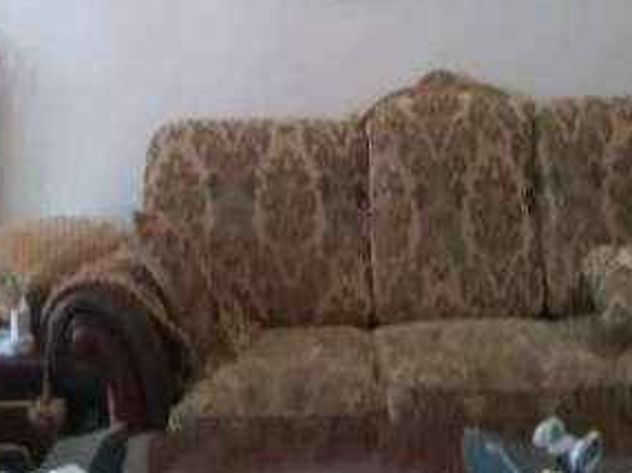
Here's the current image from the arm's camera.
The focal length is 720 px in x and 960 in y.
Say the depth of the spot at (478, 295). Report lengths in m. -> Around 2.32 m.
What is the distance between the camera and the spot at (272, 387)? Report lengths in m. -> It's about 1.80 m away.
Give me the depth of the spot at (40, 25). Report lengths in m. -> About 2.65 m.
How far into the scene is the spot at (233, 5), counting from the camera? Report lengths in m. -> It's 2.64 m away.
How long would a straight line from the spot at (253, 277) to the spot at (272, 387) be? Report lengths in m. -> Best guess: 0.58 m.
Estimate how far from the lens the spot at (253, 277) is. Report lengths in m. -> Maybe 2.34 m.
